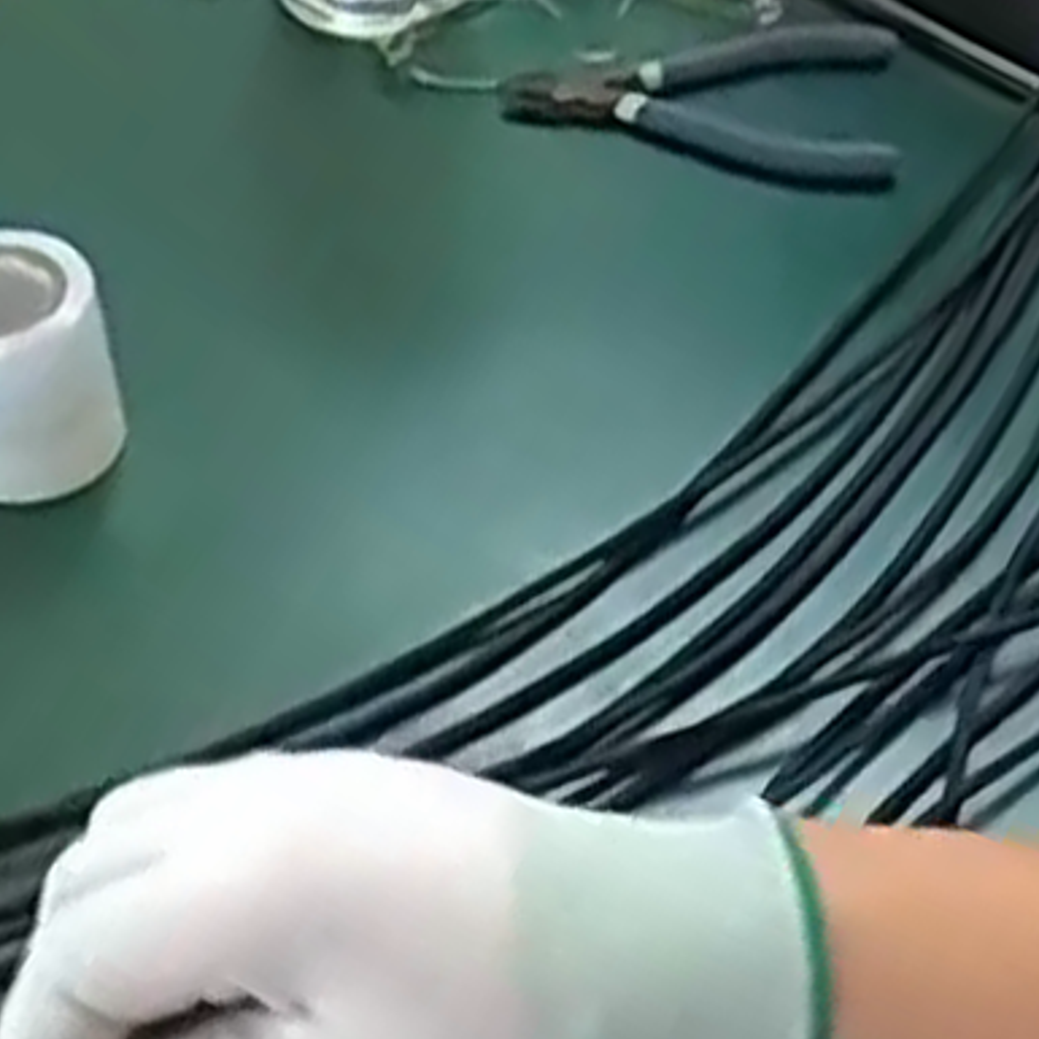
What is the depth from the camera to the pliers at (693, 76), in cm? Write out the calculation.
Opposite edges: (501, 97), (898, 169)
True size across the view ≈ 13.2 cm
Size in pixels = √((898 - 501)² + (169 - 97)²) = 403 px
Focal length ≈ 2090 px
Depth = focal length · true size / size in pixels = 2090 · 13.2 / 403 = 68.5 cm
